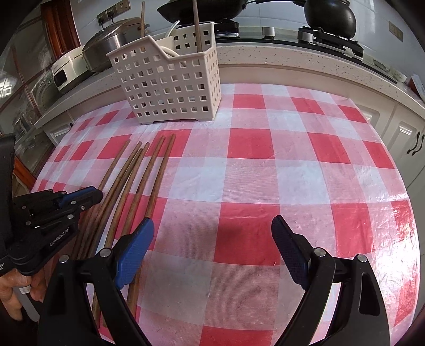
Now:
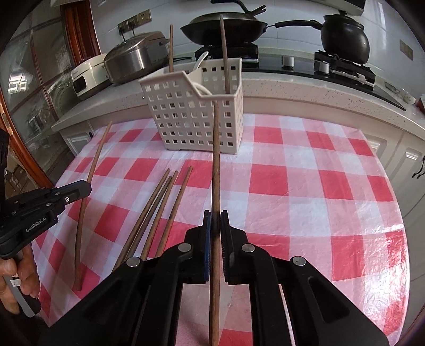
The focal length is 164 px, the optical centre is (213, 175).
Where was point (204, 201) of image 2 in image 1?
[175, 171]
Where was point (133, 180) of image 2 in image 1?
[105, 158]
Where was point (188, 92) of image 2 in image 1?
[156, 56]
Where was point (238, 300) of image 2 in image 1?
[218, 288]
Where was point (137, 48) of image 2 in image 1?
[114, 34]
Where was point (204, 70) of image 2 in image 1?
[176, 38]
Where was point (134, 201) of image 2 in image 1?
[104, 179]
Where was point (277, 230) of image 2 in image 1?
[264, 198]
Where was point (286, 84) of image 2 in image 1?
[265, 49]
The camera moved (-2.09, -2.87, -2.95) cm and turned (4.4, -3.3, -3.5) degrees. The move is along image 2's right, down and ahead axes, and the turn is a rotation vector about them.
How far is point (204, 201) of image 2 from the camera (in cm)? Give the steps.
Same point in image 1: (175, 171)
Lens distortion: small
Corrected for the turn = (175, 171) rotated by (-4.4, 3.3, 3.5) degrees = (185, 182)
Parallax in x = 185 - 204 = -19 px
Pixels from centre = 185 - 213 = -28 px
Depth = (focal length · move right - pixels from centre · move ahead) / parallax = (164 · (-2.09) - (-28) · (-2.95)) / (-19) = (-342.76 - 82.6) / (-19) = -425.36 / (-19) = 22.4 cm
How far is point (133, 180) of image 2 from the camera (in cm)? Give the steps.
Same point in image 1: (105, 158)
Lens distortion: too large to triangulate
Depth by eye ≈ 27.1 cm
